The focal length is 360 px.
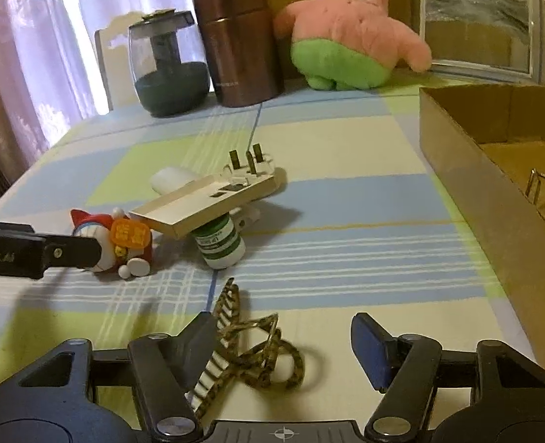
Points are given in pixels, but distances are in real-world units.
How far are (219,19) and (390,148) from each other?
1.041 ft

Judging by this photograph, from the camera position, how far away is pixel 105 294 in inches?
9.98

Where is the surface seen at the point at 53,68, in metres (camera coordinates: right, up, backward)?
(-1.027, 0.722, -1.397)

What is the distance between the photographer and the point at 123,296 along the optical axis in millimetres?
249

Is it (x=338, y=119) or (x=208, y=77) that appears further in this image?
(x=208, y=77)

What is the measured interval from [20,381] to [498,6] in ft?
2.145

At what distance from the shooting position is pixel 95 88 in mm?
1445

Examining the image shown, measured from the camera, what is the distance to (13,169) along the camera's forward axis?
1742mm

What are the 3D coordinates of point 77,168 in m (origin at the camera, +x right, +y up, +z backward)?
(-0.277, 0.077, -0.466)

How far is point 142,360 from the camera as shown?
3.17 inches

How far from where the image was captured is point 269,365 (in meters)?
0.181

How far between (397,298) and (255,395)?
10.0cm

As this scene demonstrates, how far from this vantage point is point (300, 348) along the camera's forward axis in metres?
0.193

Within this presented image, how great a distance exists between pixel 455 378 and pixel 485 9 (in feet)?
1.929

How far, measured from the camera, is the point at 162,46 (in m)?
0.518

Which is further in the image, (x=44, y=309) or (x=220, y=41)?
(x=220, y=41)

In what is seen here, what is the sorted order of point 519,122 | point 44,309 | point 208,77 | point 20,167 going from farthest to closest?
point 20,167, point 208,77, point 519,122, point 44,309

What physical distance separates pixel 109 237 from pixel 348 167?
0.718ft

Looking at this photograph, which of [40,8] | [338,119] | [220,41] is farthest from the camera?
[40,8]

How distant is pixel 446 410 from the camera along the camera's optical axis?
0.128 meters

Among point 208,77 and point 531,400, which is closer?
point 531,400

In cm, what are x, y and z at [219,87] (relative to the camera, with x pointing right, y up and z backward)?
(-8.3, 20.7, -54.1)

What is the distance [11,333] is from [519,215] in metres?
0.356
